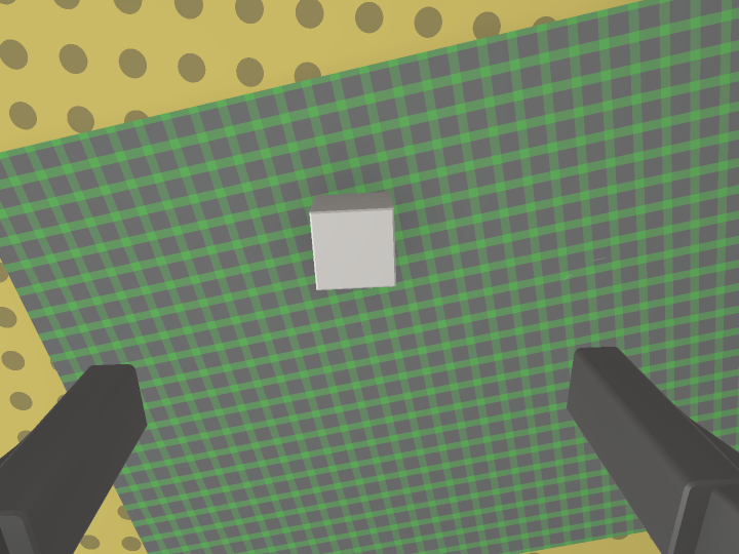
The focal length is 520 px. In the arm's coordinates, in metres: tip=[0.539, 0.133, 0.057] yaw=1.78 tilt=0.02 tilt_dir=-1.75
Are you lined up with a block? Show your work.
Block: at (353, 240)
Spot straight below the gripper: (359, 239)
Gap right in the picture ≈ -0.002 m
Gap up in the picture ≈ -0.001 m
Picture right, in the arm's axes = (cos(yaw), sin(yaw)) = (cos(1.78), sin(1.78)) = (-0.208, 0.978)
Picture up, in the arm's axes = (-sin(yaw), cos(yaw)) = (-0.978, -0.208)
Move = gap right × picture right + gap up × picture up = -0.002 × (-0.208, 0.978) + (-0.001) × (-0.978, -0.208) = (0.001, -0.002) m
Target = tip + move = (0.539, 0.133) + (0.001, -0.002) = (0.540, 0.131) m
Length of the move = √(0.001² + (-0.002)²) = 0.002 m
Lined up (within 0.02 m)? 0.002 < 0.02, so yes
